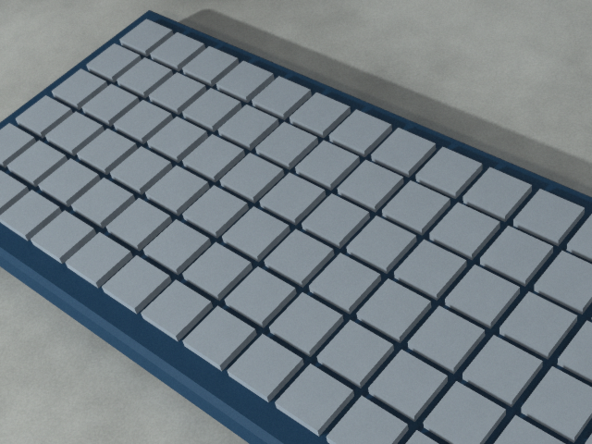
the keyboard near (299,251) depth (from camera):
0.32 m
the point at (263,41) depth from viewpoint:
0.42 m
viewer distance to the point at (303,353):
0.29 m
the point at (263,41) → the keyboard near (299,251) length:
0.14 m
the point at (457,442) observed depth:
0.26 m
